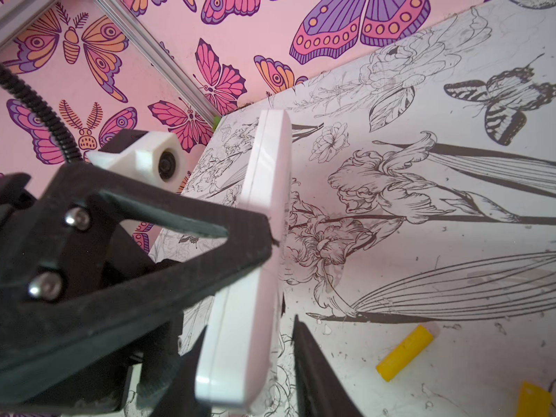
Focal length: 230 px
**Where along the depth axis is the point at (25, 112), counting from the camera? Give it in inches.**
Close to 14.5 inches.

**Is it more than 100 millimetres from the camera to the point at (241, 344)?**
No

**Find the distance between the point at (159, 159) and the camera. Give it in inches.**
The depth is 5.5 inches.

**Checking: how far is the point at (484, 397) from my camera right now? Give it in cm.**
Somewhere near 15.1 centimetres.

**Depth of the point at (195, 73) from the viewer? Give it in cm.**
The camera is 57.1 centimetres from the point at (195, 73).

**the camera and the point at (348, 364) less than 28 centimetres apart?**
Yes

